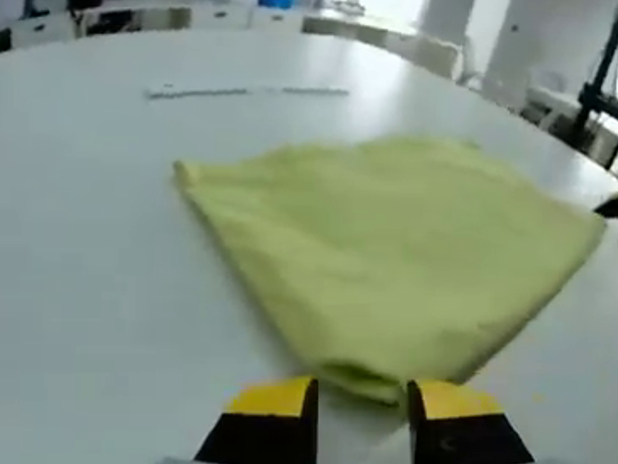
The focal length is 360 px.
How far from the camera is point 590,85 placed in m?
0.64

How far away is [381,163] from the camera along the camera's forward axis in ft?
1.01

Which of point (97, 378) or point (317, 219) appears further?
point (317, 219)

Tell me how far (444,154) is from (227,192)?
0.771 ft

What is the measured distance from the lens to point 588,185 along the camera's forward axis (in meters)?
0.42

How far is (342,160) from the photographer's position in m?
0.30

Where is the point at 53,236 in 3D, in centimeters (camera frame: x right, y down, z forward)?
(-15.9, 0.3, 18.1)

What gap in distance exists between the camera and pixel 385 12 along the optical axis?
4.64 metres

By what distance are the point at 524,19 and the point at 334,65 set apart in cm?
441.8

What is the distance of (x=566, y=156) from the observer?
20.25 inches

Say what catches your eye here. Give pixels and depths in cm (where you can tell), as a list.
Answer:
- white tabletop [5,287]
- folded yellow cloth [388,253]: 21.3 cm

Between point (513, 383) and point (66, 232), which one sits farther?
point (66, 232)

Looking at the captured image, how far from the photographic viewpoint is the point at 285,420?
8.3cm

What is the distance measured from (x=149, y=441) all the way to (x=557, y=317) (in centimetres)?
24.2

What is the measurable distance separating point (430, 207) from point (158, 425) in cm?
23.3

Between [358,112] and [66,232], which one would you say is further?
[358,112]

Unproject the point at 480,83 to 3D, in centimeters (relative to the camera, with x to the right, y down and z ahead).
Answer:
(170.9, -153.9, 315.9)

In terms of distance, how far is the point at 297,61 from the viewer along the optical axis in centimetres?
62.2
